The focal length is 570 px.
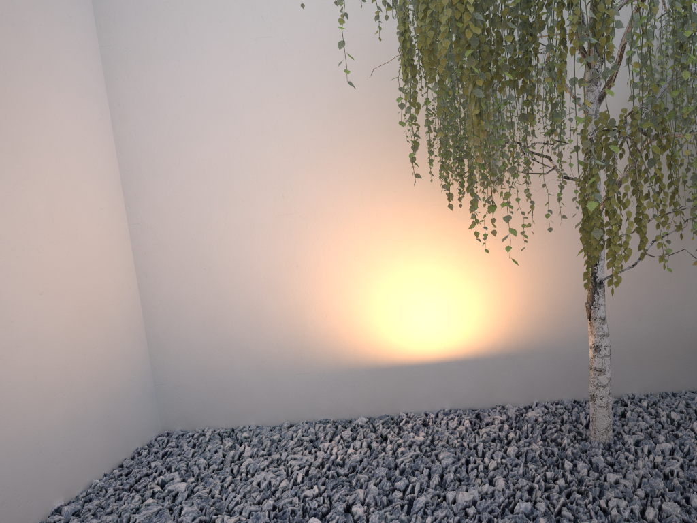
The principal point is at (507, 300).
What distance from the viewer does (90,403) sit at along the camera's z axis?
265 cm

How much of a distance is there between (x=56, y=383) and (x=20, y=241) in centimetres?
61

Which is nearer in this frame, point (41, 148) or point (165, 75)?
point (41, 148)

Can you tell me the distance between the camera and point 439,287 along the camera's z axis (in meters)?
3.13

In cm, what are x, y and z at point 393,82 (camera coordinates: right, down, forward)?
(-62, -112, 294)

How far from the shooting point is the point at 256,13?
2849mm

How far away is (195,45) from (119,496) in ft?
7.09

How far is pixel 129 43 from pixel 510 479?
2.83 metres

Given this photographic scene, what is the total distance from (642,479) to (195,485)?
194cm

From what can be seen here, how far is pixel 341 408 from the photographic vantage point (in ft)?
10.6

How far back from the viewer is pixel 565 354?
3.23 meters

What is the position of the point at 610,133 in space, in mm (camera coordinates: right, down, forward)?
(285, -487, 1675)

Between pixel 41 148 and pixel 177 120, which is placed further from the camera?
pixel 177 120

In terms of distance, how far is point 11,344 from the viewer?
2223 mm

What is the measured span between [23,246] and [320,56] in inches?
60.4

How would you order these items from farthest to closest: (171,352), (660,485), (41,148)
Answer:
(171,352) → (41,148) → (660,485)

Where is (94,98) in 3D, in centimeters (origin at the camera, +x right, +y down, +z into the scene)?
(-204, -98, 278)

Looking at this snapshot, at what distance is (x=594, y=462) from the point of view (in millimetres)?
2499

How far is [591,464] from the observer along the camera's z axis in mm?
2511

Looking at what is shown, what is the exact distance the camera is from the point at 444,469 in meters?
2.54

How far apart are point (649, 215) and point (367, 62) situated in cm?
169

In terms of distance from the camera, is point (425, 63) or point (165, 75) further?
point (165, 75)

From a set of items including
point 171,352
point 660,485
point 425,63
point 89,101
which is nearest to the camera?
point 425,63
